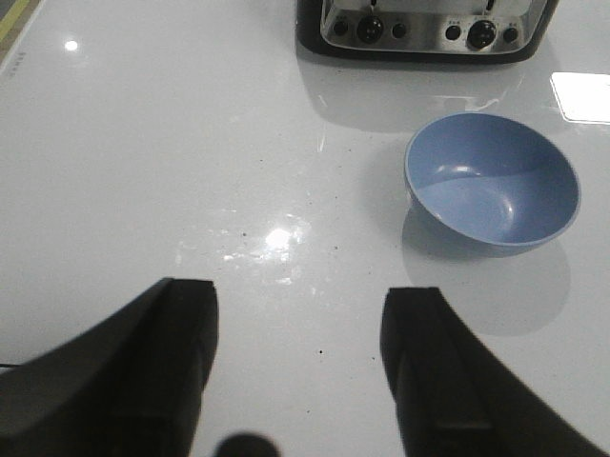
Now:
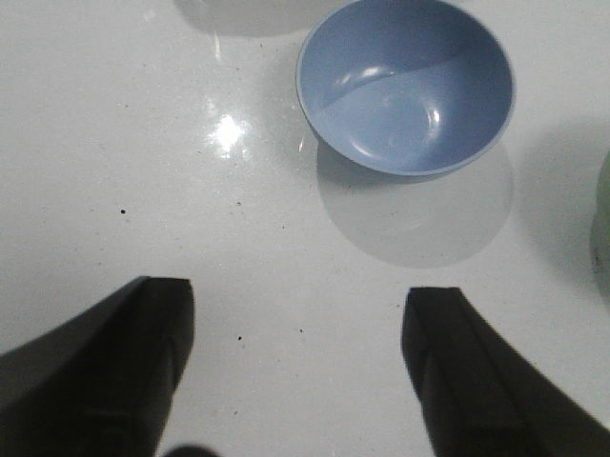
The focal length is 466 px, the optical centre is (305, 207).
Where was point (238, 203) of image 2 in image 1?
[335, 247]
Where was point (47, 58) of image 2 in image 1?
[208, 117]
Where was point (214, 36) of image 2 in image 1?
[336, 124]
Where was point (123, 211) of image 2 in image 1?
[243, 235]
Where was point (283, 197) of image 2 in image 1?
[372, 250]
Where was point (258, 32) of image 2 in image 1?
[370, 128]
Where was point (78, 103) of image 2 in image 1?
[225, 152]
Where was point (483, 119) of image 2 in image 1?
[552, 217]
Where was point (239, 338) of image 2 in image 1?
[319, 354]
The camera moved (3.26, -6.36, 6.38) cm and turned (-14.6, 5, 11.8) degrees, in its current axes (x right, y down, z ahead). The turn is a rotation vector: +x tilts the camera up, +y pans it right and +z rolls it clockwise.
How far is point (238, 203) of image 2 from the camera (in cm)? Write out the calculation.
Same point in image 1: (335, 247)
Lens distortion: small
With the camera's turn undone = (335, 247) rotated by (14.6, -5, -11.8) degrees = (290, 125)
Parallax in y = 125 - 203 = -78 px
Pixels from centre = 125 - 207 = -82 px
Depth = (focal length × move down - pixels from centre × move ahead) / parallax = (466 × (-6.36) - (-82) × 6.38) / (-78) = (-2963.76 - (-523.16)) / (-78) = -2440.6 / (-78) = 31.3 cm
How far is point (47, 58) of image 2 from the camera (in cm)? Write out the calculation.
Same point in image 1: (208, 117)
Lens distortion: small
With the camera's turn undone = (208, 117) rotated by (14.6, -5, -11.8) degrees = (123, 11)
Parallax in x = 123 - 47 = 76 px
Pixels from centre = 123 - 305 = -182 px
Depth = (focal length × move right - pixels from centre × move ahead) / parallax = (466 × 3.26 - (-182) × 6.38) / 76 = (1519.16 - (-1161.16)) / 76 = 2680.32 / 76 = 35.3 cm
